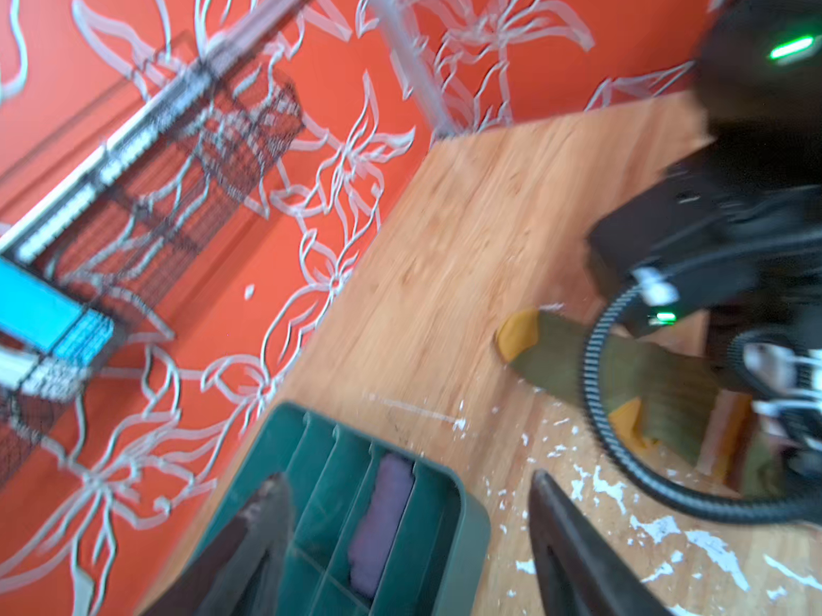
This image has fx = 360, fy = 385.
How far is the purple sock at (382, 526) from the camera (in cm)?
36.0
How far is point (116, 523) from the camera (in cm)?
52.4
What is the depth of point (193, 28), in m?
0.511
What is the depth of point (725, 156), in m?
0.181
